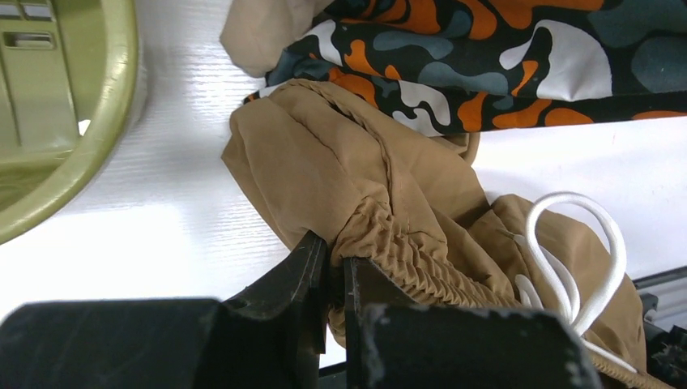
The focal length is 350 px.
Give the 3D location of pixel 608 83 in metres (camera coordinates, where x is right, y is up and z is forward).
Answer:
(0.103, 0.045, 0.138)

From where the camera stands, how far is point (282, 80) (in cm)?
25.1

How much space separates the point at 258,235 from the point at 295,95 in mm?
154

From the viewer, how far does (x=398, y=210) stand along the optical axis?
158 mm

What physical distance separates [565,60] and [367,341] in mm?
163

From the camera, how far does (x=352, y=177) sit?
6.01 inches

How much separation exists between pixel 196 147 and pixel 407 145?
16.2cm

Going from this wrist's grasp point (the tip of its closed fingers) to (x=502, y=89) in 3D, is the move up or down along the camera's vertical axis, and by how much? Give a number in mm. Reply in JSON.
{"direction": "up", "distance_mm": 68}

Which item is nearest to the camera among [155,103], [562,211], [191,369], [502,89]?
[191,369]

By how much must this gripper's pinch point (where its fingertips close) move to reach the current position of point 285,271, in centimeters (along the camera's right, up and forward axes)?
(-1.2, -0.3, -5.4)

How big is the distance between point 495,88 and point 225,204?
8.58 inches

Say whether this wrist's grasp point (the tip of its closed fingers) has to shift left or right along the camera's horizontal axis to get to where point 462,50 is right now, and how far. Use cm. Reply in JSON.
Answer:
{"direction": "right", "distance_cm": 6.1}

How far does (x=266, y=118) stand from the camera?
176mm

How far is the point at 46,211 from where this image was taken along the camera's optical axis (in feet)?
0.352

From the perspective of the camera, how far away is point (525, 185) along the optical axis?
40.0cm

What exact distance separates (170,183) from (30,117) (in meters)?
0.090

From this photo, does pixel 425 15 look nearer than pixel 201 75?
Yes

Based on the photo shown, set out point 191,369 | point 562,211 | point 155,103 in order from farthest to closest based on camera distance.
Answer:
point 562,211
point 155,103
point 191,369

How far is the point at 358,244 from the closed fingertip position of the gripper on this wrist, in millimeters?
23

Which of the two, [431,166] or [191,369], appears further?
[431,166]

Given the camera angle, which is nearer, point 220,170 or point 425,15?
point 425,15

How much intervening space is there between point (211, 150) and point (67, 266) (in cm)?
13.5

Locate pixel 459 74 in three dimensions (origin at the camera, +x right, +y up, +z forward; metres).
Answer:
(0.055, 0.061, 0.173)

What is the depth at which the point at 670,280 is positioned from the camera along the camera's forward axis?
55.5 cm

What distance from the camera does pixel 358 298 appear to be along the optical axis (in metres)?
0.078

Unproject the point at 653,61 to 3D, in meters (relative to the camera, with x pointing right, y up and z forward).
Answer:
(0.109, 0.049, 0.124)

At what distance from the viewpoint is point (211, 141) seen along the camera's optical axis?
0.275 m
